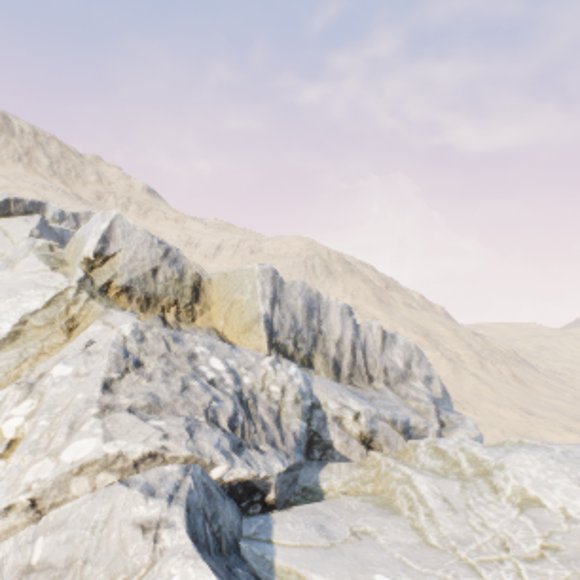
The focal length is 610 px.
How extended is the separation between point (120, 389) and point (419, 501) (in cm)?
693

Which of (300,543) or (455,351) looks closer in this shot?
(300,543)

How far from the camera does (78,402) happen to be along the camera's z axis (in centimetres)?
1212

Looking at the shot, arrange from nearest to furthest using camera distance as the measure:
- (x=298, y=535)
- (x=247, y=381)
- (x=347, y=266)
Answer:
(x=298, y=535)
(x=247, y=381)
(x=347, y=266)

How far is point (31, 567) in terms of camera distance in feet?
28.6

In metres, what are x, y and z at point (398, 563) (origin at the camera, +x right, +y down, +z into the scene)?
(1.81, 4.74, 10.43)

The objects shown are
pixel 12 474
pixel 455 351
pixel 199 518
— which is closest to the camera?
pixel 199 518

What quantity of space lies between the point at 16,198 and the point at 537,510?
3234 cm

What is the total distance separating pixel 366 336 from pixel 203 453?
57.5 ft

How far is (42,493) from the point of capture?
10.1 m

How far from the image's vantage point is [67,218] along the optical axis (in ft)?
124

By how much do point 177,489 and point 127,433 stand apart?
7.26 ft

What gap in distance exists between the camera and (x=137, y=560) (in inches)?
317

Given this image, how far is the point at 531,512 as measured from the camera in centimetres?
1185

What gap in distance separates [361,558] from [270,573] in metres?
1.67

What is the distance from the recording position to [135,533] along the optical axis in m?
8.40

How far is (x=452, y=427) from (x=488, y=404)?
105ft

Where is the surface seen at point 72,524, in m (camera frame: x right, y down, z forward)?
(-3.50, 3.79, 9.11)

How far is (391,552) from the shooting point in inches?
433

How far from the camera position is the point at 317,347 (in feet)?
81.9

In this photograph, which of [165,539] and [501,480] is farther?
[501,480]

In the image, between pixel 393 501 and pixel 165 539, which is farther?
pixel 393 501

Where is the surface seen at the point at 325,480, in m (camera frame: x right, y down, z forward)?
(0.88, 5.36, 16.77)
